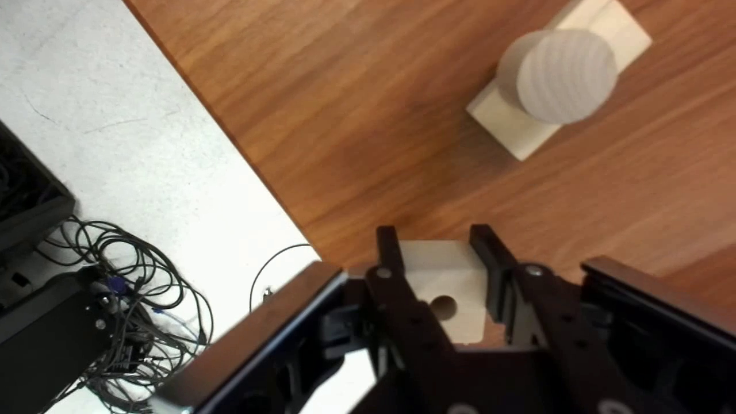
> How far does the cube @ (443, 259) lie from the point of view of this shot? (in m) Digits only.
0.150
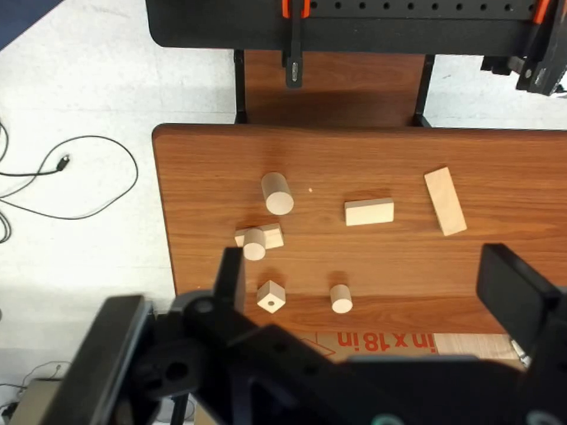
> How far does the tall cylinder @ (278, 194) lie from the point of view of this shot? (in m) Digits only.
0.496
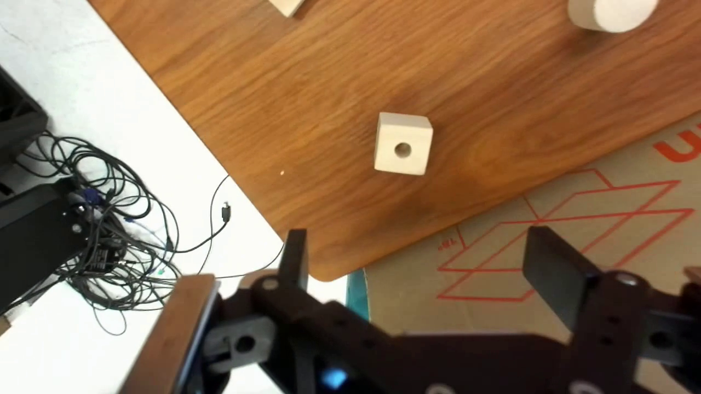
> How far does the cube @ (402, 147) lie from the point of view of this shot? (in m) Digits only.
0.248
